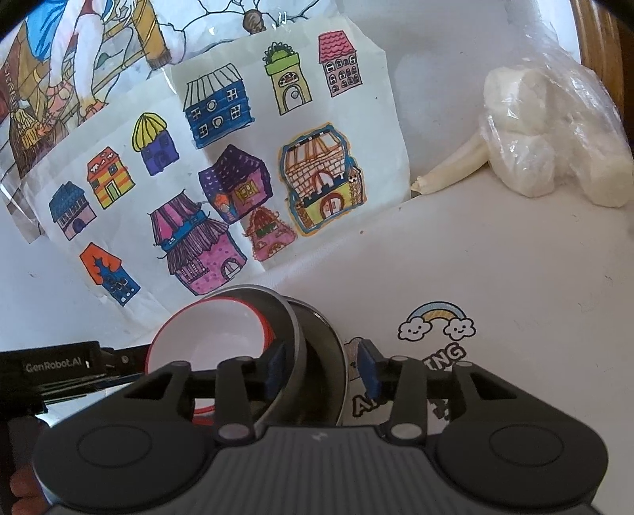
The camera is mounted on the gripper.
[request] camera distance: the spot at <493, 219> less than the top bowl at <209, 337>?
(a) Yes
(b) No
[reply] (b) No
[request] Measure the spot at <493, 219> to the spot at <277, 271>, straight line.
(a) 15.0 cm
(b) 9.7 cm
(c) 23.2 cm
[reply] (c) 23.2 cm
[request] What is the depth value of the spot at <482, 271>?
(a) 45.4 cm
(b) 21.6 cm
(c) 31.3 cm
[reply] (b) 21.6 cm
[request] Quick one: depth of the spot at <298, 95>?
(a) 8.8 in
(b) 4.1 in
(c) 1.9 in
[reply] (a) 8.8 in
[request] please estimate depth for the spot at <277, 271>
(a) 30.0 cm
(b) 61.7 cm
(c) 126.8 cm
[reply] (a) 30.0 cm
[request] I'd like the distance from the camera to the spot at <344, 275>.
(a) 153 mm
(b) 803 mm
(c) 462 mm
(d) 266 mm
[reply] (d) 266 mm
